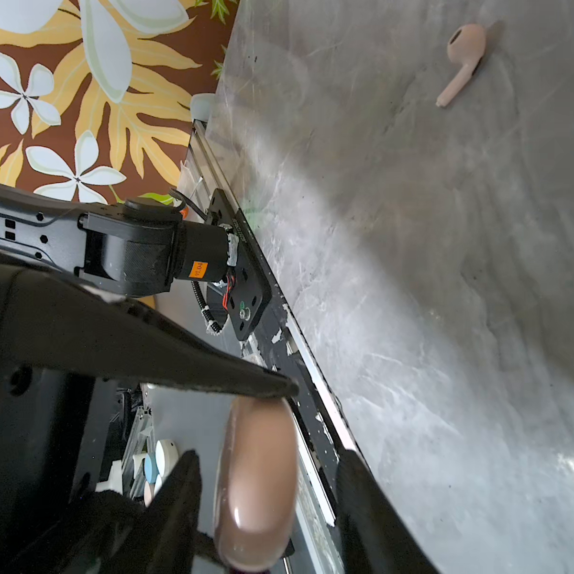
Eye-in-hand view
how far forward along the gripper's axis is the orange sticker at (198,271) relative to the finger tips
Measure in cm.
26.1cm.
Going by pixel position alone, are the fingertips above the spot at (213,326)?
No.
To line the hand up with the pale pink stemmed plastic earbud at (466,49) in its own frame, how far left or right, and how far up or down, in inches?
Right 3.8in, up 4.5in.
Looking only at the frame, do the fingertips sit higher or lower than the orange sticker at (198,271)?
Lower.
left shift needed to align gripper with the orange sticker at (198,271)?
Yes.
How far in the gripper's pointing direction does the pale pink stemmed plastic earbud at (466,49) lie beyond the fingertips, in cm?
12.2cm.
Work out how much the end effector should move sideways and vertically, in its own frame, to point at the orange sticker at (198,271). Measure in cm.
Left 7.2cm, down 5.8cm.
